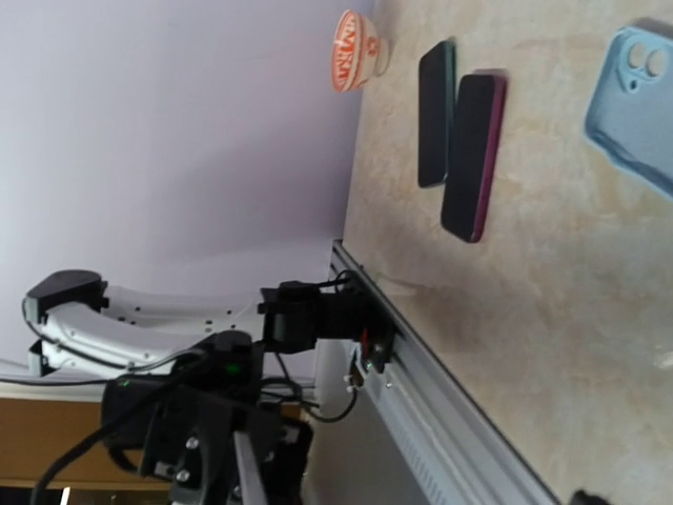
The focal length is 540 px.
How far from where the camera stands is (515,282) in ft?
1.315

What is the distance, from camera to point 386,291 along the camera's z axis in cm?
66.9

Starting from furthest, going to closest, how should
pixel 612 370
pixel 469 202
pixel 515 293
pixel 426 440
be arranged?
pixel 426 440 > pixel 469 202 > pixel 515 293 > pixel 612 370

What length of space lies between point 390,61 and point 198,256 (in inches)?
17.12

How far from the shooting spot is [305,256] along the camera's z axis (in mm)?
913

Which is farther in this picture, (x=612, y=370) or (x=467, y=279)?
(x=467, y=279)

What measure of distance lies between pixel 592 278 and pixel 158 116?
66.9cm

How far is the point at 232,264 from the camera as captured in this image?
88.9 cm

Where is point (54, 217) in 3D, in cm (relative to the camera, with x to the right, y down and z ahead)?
(-43.9, -5.6, 79.3)

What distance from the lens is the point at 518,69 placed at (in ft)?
1.326

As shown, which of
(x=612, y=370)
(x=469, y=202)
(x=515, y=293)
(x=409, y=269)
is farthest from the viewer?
(x=409, y=269)

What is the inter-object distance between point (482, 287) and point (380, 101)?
37.3 cm

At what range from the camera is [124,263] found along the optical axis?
84.5 centimetres

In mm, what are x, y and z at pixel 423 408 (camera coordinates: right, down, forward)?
(95, 161, 539)

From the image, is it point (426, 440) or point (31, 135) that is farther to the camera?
point (31, 135)

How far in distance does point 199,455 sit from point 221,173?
598 millimetres

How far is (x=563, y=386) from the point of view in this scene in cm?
33.8

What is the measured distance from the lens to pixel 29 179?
764mm

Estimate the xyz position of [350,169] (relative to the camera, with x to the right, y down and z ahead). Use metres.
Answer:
(0.032, -0.137, 0.883)

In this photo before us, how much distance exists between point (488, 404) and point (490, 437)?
2.7 cm

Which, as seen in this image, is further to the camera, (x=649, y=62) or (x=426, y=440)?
(x=426, y=440)

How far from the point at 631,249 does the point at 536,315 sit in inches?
3.99

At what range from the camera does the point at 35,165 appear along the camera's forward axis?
76.0cm
